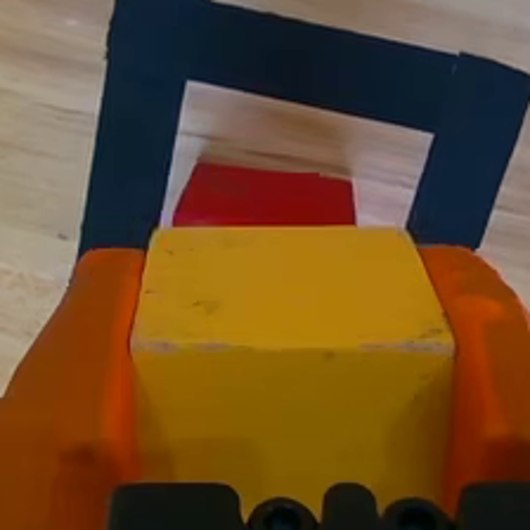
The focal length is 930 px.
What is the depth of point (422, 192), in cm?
23.4
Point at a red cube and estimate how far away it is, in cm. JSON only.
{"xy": [263, 195], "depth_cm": 21.6}
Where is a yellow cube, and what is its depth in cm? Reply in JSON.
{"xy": [292, 330], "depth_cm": 11.3}
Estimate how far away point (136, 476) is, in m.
0.111
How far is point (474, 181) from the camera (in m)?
0.232
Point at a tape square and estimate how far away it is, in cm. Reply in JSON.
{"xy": [138, 117], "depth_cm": 23.3}
